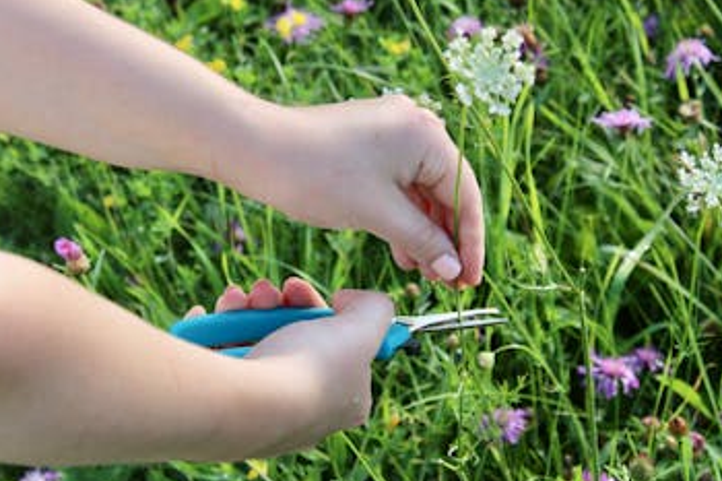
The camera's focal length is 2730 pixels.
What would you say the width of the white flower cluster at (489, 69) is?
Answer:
4 centimetres.
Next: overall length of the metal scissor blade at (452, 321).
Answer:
5 centimetres.
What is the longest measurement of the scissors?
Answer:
16 centimetres.
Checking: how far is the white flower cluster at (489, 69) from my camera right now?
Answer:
127 centimetres.
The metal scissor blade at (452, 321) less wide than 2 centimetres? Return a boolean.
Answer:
True
